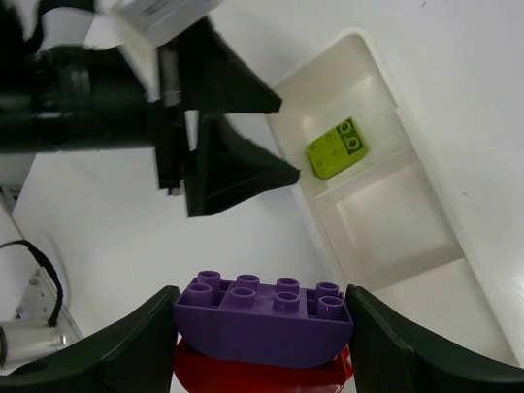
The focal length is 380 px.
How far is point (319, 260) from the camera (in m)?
0.35
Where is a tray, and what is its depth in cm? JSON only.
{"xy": [395, 228], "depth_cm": 31.3}
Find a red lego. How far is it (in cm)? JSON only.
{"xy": [264, 386], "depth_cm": 13.5}
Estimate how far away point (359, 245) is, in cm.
32.9
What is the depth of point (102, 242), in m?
0.52
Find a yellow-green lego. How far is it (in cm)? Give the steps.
Location: (340, 147)
Edge pixels: (311, 165), (360, 135)
Apparent span = √((360 − 311)² + (165 − 135)²) = 57 px
True span ≈ 4.9 cm
Depth = focal length × true span ÷ apparent span = 380 × 4.9 ÷ 57 = 32.7 cm
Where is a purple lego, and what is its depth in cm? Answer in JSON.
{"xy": [262, 328], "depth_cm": 12.8}
